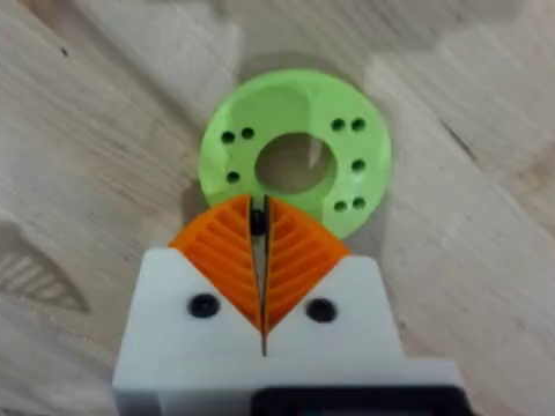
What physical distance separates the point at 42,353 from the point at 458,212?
253 millimetres

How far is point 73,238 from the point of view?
8.71 inches

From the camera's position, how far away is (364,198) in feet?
0.705

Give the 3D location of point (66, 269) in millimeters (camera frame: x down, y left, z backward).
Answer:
(34, 116, -228)

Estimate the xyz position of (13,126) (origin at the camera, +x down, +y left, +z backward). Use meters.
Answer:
(-0.039, 0.127, -0.197)

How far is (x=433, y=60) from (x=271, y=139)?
0.084 m

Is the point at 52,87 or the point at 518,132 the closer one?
the point at 52,87

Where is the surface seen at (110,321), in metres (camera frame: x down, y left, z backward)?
(0.066, 0.097, -0.242)

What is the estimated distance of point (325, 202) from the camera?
0.703 feet

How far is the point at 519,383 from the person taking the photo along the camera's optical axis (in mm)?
279

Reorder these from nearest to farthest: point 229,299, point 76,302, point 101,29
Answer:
point 229,299, point 101,29, point 76,302

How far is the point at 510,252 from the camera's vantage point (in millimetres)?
242

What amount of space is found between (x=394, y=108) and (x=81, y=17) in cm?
15.0

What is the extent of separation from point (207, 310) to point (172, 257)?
3.2cm

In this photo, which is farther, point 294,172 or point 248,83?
point 294,172

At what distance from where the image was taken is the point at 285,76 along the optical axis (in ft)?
0.595

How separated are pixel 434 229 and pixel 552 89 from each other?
3.42 inches

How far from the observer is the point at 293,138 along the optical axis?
208 millimetres

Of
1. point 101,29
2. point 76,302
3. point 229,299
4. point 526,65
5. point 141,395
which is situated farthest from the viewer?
point 76,302

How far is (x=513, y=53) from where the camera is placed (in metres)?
0.202

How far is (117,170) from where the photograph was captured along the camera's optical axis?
0.209m

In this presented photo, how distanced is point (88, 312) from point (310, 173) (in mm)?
150

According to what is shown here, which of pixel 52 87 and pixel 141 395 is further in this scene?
pixel 52 87
